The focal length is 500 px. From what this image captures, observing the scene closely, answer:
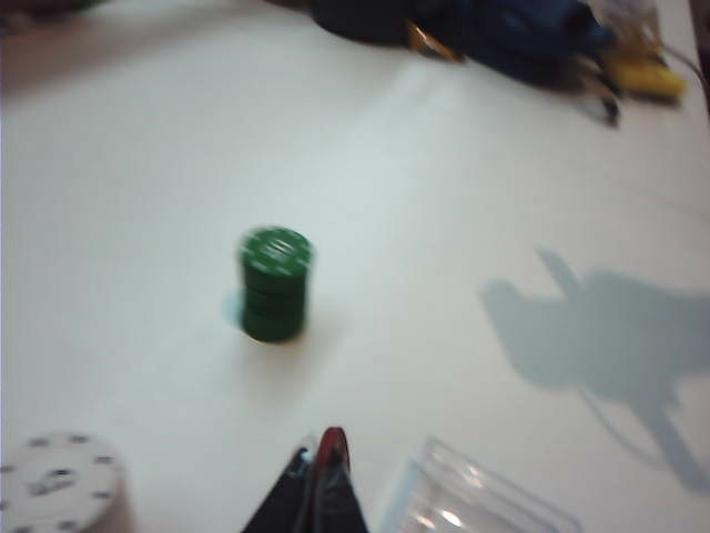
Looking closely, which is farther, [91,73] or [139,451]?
[91,73]

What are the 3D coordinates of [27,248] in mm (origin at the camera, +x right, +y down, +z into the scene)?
(-203, -12, 305)

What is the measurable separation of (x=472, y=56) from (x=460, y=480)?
2.033 feet

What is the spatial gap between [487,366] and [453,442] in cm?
6.1

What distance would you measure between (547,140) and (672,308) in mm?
251

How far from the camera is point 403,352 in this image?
0.308 meters

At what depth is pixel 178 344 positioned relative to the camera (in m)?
0.278

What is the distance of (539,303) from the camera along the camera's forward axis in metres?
0.366

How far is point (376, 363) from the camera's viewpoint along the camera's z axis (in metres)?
0.298

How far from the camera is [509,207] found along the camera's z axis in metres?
0.453

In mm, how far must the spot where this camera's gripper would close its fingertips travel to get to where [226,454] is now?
165

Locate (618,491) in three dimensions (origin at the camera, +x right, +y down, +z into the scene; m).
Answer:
(0.136, 0.120, 0.271)

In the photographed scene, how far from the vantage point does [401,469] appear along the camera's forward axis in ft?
0.835

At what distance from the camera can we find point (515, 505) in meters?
0.254

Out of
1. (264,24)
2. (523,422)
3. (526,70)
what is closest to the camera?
(523,422)

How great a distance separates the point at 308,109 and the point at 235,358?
31.1 centimetres

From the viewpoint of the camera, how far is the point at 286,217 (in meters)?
0.378

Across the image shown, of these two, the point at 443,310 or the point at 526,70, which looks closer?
the point at 443,310

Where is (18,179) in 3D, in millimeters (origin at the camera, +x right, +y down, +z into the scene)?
(-237, -61, 346)

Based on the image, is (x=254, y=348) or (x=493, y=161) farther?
(x=493, y=161)

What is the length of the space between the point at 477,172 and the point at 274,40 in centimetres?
31.4

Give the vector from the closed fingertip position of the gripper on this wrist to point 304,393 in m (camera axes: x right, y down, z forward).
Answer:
(-0.023, 0.030, 0.178)

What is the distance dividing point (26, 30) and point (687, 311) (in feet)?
2.162

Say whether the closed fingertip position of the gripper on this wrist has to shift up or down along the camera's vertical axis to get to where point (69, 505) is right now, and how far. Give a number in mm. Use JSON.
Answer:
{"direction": "down", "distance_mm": 39}

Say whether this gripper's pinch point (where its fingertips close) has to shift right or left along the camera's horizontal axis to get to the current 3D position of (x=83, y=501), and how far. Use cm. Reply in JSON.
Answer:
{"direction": "left", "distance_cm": 8.2}

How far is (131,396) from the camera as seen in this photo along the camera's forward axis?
251mm

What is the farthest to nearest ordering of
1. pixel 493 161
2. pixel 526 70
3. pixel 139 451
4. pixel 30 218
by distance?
pixel 526 70
pixel 493 161
pixel 30 218
pixel 139 451
